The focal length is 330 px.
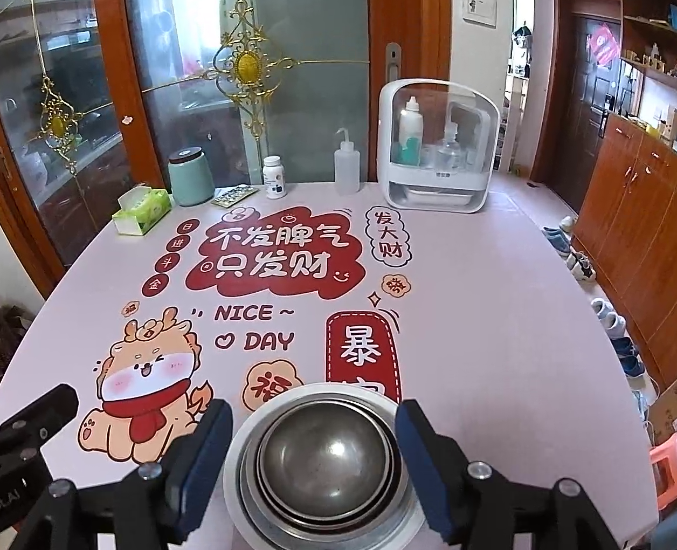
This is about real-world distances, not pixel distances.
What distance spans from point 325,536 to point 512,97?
348.0 centimetres

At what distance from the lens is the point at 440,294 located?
53.5cm

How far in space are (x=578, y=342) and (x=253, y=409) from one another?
1.746 ft

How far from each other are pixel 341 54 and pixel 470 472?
85.6cm

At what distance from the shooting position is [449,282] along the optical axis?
55.8 centimetres

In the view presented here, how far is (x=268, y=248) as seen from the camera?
63.2 centimetres

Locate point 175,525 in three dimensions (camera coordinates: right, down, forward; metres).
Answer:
(-0.038, 0.057, 0.053)

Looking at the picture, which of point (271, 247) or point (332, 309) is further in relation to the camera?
point (271, 247)

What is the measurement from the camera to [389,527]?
239 mm

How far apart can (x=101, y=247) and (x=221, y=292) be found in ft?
1.41

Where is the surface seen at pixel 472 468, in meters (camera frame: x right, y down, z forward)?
(0.038, 0.051, 0.073)

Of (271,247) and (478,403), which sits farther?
(271,247)

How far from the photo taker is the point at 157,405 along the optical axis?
1.203 feet

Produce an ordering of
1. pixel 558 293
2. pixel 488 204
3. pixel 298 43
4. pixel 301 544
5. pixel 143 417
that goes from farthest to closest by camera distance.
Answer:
pixel 488 204 > pixel 298 43 > pixel 558 293 > pixel 143 417 > pixel 301 544

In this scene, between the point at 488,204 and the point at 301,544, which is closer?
the point at 301,544

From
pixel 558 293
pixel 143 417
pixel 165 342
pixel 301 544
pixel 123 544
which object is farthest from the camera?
pixel 558 293

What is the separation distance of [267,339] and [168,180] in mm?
699

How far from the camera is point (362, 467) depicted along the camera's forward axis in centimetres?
24.4

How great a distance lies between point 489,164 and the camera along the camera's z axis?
664 mm

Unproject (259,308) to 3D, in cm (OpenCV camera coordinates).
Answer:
(-12.5, 5.1, 50.8)

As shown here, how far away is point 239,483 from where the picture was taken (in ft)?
0.93

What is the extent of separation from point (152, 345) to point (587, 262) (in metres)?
2.35

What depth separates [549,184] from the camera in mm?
2802
